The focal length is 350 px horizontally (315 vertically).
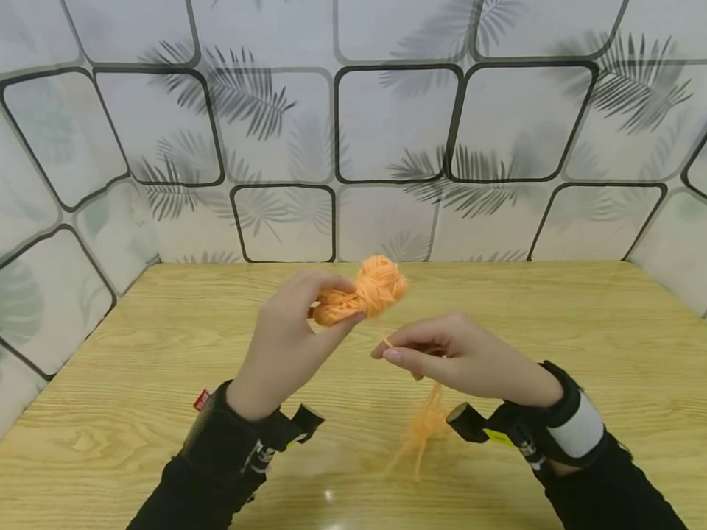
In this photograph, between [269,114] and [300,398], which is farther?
[269,114]

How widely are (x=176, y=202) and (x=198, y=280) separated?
17.1 cm

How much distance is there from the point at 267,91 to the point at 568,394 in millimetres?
560

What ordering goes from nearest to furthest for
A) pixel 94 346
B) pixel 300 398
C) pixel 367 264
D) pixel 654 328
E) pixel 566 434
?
pixel 566 434, pixel 367 264, pixel 300 398, pixel 94 346, pixel 654 328

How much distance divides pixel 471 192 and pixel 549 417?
0.48 meters

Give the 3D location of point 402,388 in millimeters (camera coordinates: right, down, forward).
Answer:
(66, 187, 488)

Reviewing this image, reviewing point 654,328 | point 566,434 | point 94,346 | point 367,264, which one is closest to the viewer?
point 566,434

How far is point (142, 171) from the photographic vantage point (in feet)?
1.95

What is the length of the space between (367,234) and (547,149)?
1.116 feet

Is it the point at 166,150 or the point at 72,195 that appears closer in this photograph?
the point at 72,195

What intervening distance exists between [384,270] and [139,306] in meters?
0.51

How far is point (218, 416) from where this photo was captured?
0.820ft

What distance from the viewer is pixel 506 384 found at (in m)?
0.26

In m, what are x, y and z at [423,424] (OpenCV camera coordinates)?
(0.073, 0.187, 0.378)

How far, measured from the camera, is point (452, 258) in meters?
0.74

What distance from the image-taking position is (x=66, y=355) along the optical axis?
1.640 feet

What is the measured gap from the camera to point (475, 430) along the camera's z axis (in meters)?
0.30

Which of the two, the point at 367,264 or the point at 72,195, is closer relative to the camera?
the point at 367,264

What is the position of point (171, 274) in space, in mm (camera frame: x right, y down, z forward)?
(-367, 22, 692)

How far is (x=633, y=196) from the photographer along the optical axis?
0.66 metres

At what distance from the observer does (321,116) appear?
0.56 m

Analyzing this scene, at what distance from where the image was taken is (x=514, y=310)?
621 millimetres

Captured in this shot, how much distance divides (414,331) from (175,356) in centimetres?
40.7
